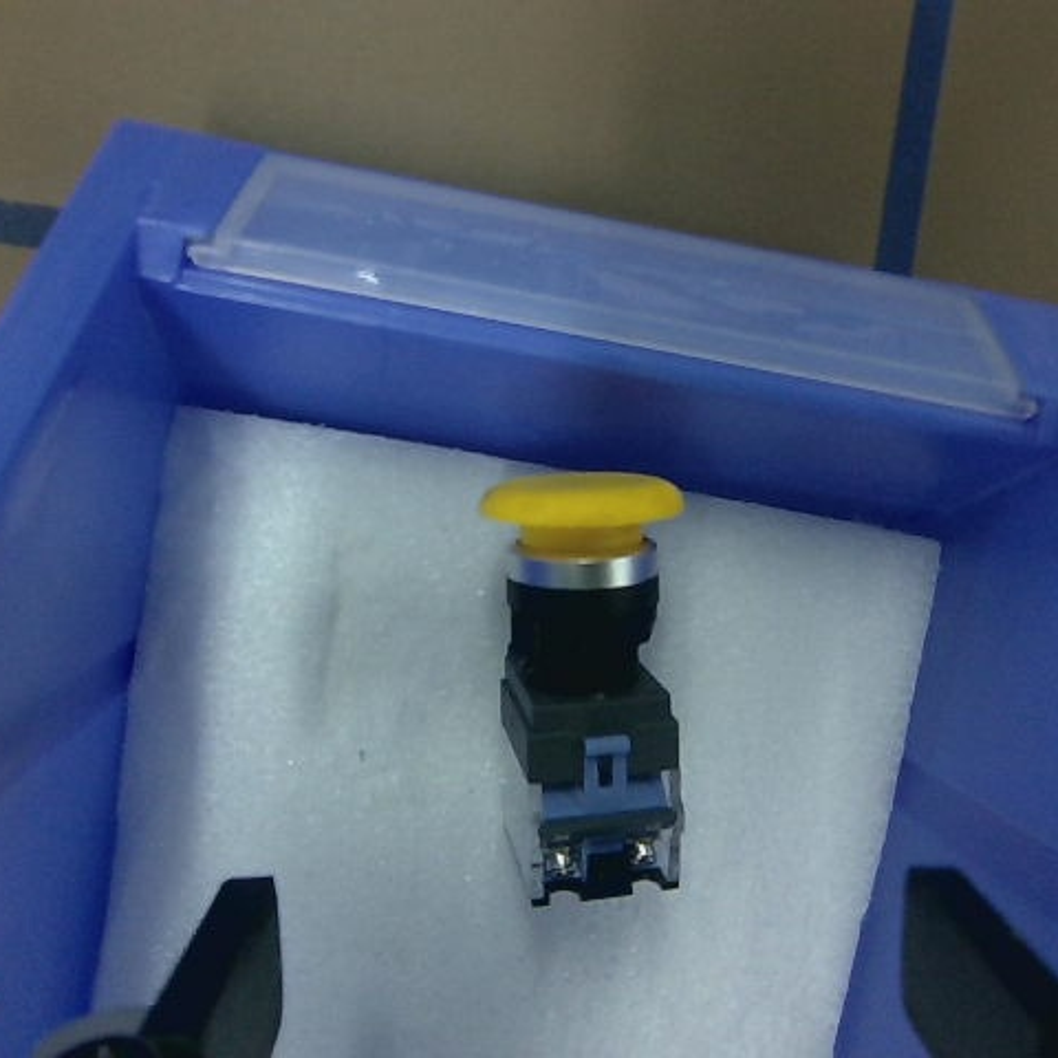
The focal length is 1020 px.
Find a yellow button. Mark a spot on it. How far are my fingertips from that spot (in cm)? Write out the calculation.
Where the fingertips would meet: pixel (583, 899), depth ≈ 16.0 cm
Yellow button: pixel (574, 516), depth ≈ 18.5 cm
Forward = object depth - fingertip depth = 18.5 - 16.0 = 2.5 cm
Right of the fingertips ≈ 0.0 cm
Down from the fingertips ≈ -6.0 cm
Straight-line distance = √(forward² + right² + down²) = √(2.5² + 0.0² + (-6.0)²) = 6.5 cm
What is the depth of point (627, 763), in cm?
19.1
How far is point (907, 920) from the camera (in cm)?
14.5
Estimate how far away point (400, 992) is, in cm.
22.6
